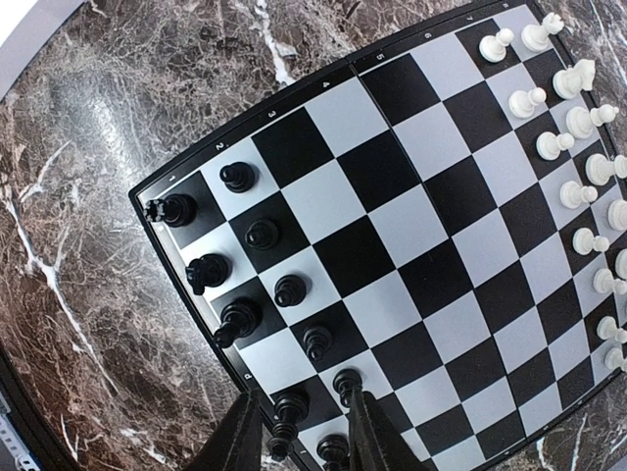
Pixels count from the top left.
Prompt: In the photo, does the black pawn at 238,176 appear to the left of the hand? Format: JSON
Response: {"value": true}

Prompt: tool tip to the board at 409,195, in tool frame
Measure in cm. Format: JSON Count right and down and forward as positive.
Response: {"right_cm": 5.2, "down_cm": -3.6, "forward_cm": 9.2}

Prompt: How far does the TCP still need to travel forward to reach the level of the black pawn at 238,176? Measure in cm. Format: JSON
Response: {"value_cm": 8.7}

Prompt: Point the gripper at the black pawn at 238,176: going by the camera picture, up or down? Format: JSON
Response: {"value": "up"}

